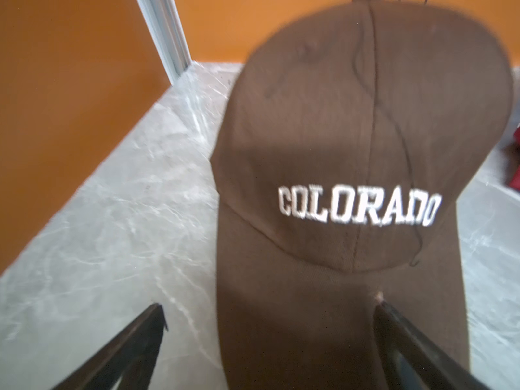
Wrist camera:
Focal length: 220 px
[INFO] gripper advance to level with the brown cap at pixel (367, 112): 1 inch
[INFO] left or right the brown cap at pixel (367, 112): right
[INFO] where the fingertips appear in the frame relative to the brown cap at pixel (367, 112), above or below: below
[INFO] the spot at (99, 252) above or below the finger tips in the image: above
